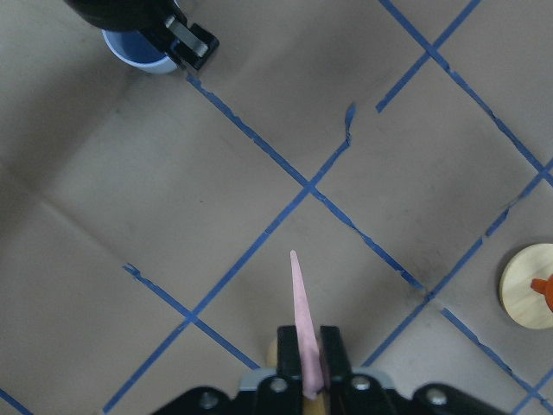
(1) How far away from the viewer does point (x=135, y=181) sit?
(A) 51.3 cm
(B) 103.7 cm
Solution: (A)
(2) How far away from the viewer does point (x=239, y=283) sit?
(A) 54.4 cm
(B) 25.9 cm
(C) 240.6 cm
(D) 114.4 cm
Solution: (A)
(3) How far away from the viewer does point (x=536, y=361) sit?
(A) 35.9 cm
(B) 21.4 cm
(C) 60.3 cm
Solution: (C)
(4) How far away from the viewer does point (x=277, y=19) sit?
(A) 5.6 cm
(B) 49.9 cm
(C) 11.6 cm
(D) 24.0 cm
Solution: (B)
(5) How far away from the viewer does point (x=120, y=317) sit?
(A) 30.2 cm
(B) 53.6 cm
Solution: (B)
